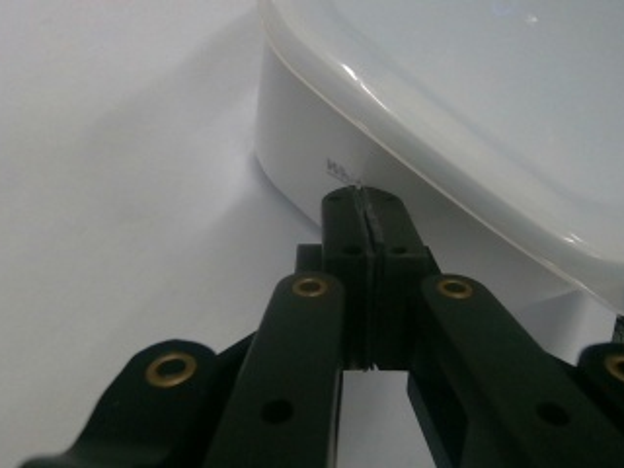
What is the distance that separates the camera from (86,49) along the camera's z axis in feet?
0.50

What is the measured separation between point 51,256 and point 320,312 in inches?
3.58

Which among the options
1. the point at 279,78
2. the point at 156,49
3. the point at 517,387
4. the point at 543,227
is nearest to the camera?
the point at 517,387

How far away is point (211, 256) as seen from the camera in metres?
0.13

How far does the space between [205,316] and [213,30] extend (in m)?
0.12

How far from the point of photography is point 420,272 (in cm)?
7.9

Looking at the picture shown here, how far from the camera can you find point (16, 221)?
0.401ft

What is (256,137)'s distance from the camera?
143 millimetres

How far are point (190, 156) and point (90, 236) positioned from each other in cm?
4.0

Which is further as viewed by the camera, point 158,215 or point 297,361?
point 158,215

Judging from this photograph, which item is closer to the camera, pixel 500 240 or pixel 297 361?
pixel 297 361

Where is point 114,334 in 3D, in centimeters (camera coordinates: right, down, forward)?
(-5.3, 2.7, 11.5)

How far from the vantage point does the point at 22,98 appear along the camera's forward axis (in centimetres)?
13.9

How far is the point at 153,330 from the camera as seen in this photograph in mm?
117

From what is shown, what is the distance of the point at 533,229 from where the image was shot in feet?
0.26

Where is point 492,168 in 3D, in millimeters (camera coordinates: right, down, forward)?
(36, -13, 82)

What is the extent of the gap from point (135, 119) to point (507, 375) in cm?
13.7

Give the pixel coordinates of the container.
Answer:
(502,117)
